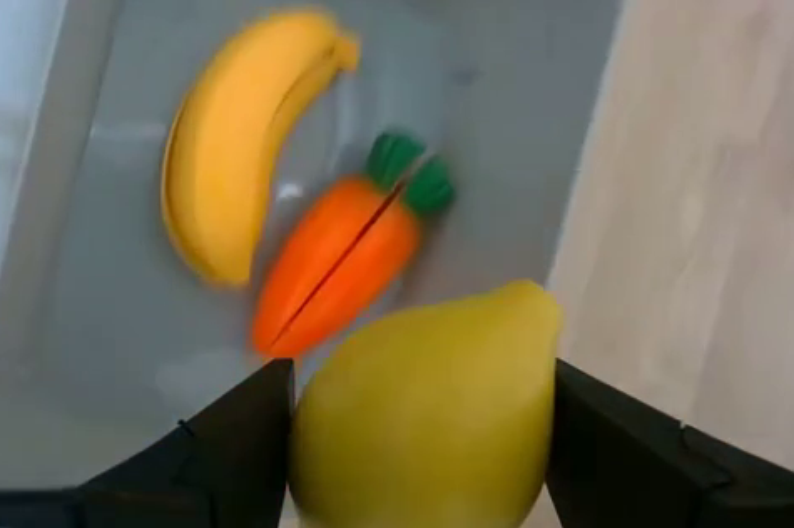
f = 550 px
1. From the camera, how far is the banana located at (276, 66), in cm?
approx. 16.5 centimetres
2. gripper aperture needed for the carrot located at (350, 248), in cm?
approx. 3.6 centimetres
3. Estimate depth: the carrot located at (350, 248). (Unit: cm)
approx. 17.7 centimetres
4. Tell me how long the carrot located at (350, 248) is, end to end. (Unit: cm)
approx. 8.6 centimetres
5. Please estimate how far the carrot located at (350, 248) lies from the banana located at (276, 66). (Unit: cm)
approx. 6.0 centimetres
